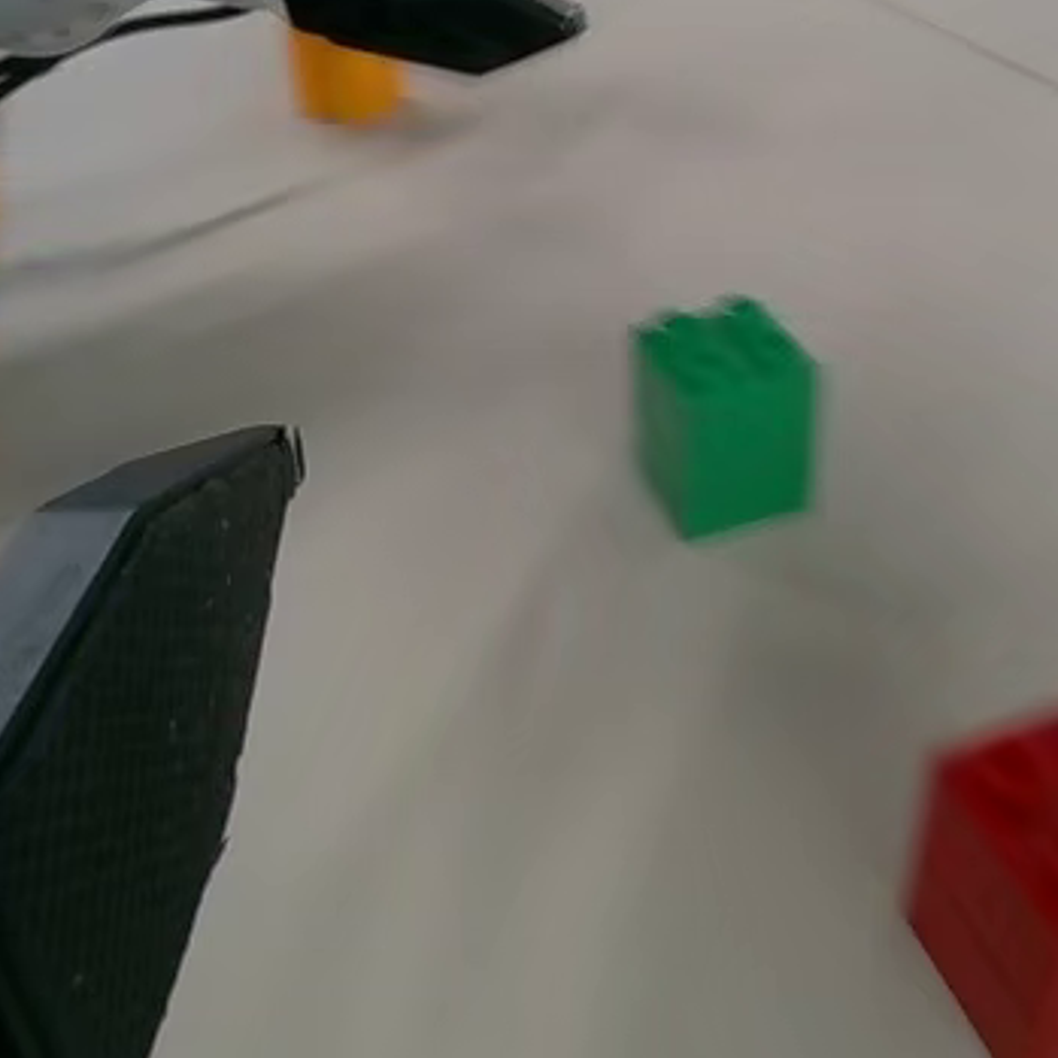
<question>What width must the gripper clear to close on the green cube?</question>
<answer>0.039 meters</answer>
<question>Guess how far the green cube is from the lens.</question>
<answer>0.246 meters</answer>
